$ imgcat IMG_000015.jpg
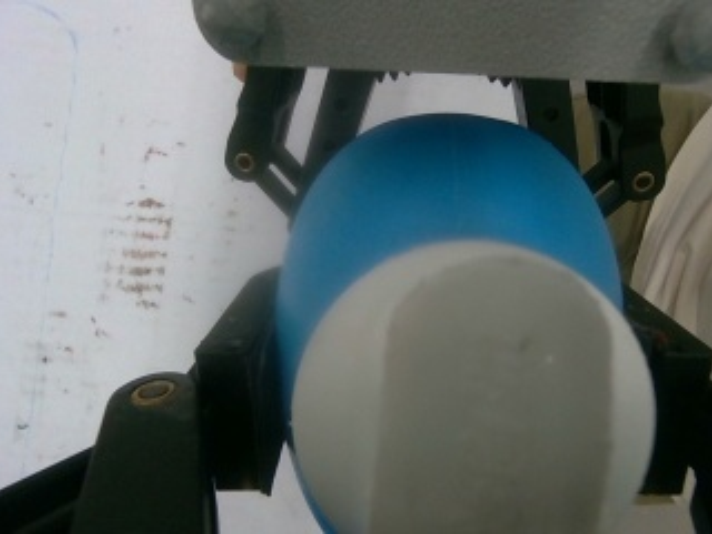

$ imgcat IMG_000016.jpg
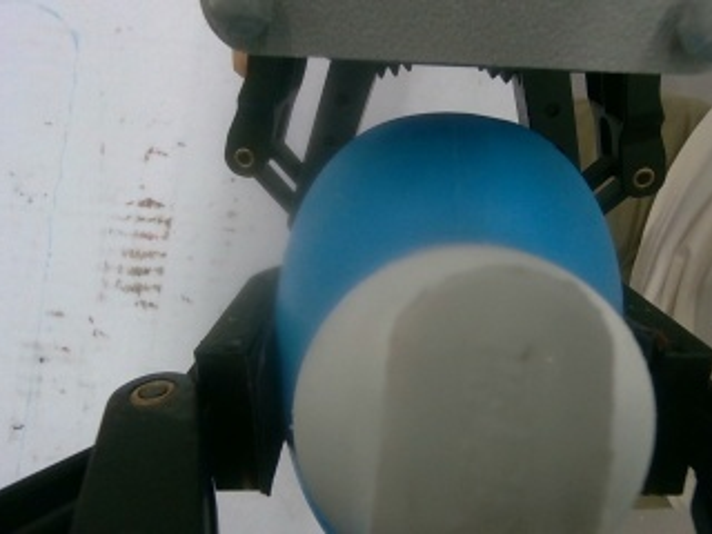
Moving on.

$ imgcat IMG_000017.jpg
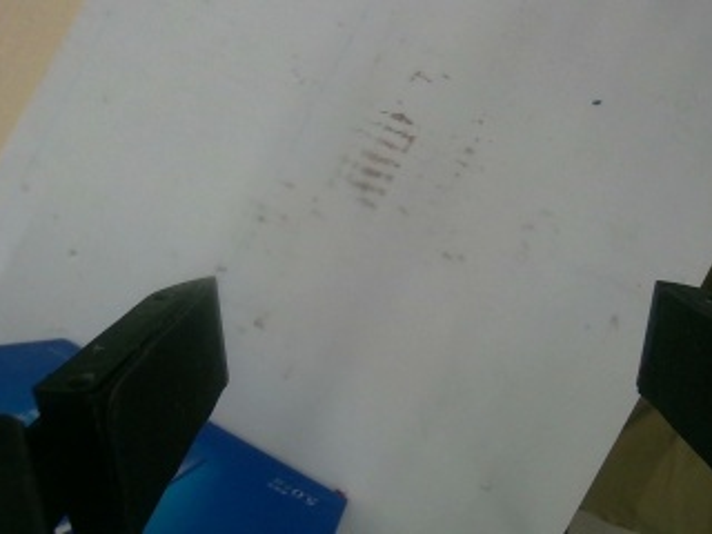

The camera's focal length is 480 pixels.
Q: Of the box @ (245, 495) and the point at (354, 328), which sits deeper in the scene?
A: point at (354, 328)
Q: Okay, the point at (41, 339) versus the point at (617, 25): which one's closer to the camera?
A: point at (617, 25)
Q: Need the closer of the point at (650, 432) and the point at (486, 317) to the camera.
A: point at (486, 317)
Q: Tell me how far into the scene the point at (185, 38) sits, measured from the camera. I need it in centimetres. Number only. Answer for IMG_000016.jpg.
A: 32.4
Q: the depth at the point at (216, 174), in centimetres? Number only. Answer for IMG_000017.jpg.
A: 36.7
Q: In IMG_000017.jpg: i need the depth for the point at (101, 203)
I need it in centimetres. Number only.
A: 37.9
